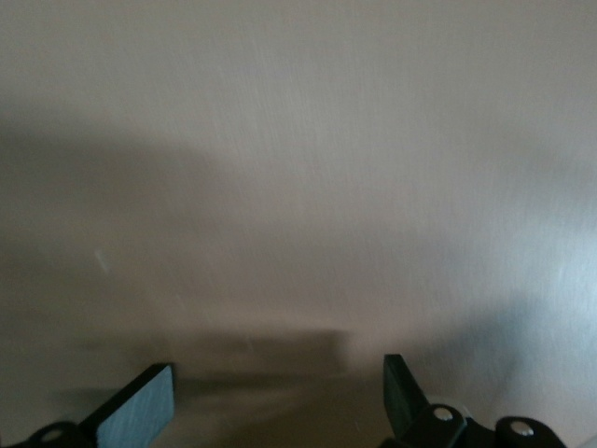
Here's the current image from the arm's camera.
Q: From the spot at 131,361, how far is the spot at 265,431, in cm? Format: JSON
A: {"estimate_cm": 6.9}
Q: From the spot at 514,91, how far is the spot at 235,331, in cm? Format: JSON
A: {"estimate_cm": 16.6}
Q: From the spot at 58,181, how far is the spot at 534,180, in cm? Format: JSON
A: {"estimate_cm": 21.0}
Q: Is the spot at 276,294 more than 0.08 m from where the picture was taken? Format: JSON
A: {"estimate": true}
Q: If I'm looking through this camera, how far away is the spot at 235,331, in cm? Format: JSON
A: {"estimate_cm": 14.6}
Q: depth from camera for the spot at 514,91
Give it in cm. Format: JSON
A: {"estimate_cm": 16.7}
